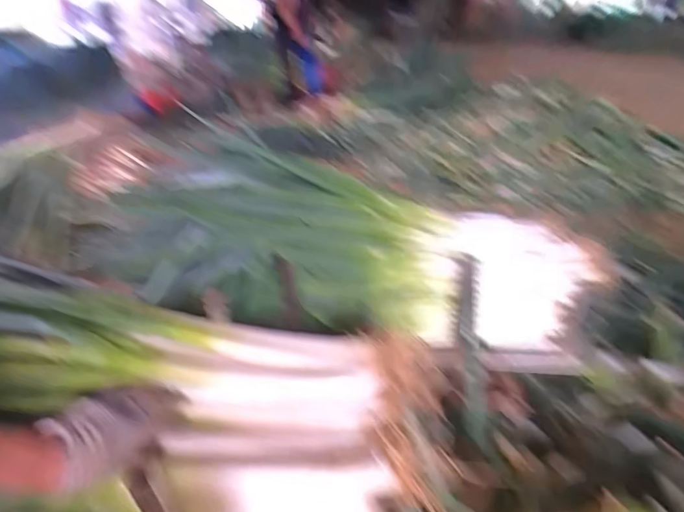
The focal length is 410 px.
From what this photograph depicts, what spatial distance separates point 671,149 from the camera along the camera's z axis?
148.2 centimetres

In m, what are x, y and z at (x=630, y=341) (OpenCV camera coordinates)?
(0.674, 0.201, 0.964)

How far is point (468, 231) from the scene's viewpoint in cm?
76.8

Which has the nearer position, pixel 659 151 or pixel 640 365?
pixel 640 365

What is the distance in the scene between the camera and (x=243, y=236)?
0.630m

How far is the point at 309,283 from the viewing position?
706 mm

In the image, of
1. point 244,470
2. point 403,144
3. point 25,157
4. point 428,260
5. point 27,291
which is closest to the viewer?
point 244,470

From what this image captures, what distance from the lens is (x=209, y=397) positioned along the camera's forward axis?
1.733ft

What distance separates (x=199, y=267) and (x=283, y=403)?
0.278 m

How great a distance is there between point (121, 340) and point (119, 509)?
19.7 cm

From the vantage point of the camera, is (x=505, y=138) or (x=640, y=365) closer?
(x=640, y=365)

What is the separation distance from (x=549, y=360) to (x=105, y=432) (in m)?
0.713

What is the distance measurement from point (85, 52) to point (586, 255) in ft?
7.937

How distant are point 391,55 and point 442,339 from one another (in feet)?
5.484

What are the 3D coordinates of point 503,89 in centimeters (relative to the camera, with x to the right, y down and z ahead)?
(60.2, -62.3, 154.0)

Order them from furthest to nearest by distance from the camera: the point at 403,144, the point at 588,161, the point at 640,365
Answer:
the point at 403,144
the point at 588,161
the point at 640,365

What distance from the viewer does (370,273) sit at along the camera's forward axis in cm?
73.8

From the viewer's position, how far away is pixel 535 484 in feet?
2.310

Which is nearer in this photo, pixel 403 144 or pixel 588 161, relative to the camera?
pixel 588 161

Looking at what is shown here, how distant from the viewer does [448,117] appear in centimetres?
177.7

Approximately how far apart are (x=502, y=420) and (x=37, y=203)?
4.381 feet

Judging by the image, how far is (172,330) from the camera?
0.584 m

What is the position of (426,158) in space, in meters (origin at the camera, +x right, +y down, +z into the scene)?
(0.396, -0.460, 1.944)
